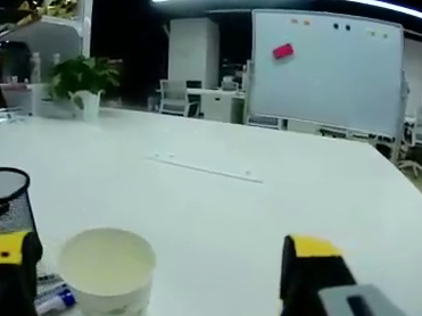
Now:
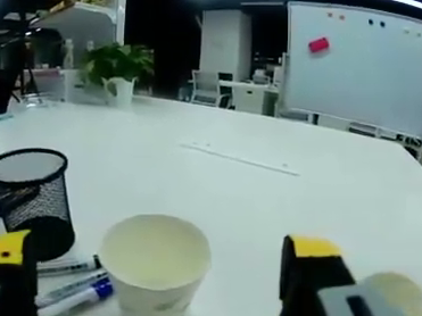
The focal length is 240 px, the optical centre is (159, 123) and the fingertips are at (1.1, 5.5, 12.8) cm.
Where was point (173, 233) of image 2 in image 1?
[119, 245]
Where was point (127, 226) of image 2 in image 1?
[79, 240]
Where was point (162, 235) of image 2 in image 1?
[109, 247]
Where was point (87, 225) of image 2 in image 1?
[52, 238]
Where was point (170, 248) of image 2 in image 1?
[119, 258]
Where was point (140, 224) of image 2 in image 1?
[90, 238]
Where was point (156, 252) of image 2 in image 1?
[106, 263]
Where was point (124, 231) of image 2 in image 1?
[76, 244]
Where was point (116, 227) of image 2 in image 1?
[71, 241]
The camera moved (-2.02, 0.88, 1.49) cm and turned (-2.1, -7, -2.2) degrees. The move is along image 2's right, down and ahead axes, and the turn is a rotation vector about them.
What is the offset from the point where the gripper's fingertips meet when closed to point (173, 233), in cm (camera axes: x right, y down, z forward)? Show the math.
In image 1: (119, 245)
Lens distortion: too large to triangulate
Depth ≈ 15.9 cm
Right of the camera ≈ 0.9 cm
Down from the camera ≈ 8.0 cm
From the fingertips = (right, down, depth) − fingertips = (0.9, 8.0, 15.9) − (1.1, 5.5, 12.8) = (-0.2, 2.5, 3.1) cm
Between the fingers? no
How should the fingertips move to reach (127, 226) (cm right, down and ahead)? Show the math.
In image 1: (79, 240)
Lens distortion: too large to triangulate
Depth ≈ 16.0 cm
Right of the camera ≈ -2.3 cm
Down from the camera ≈ 7.5 cm
From the fingertips = (right, down, depth) − fingertips = (-2.3, 7.5, 16.0) − (1.1, 5.5, 12.8) = (-3.4, 2.0, 3.2) cm
Between the fingers? no
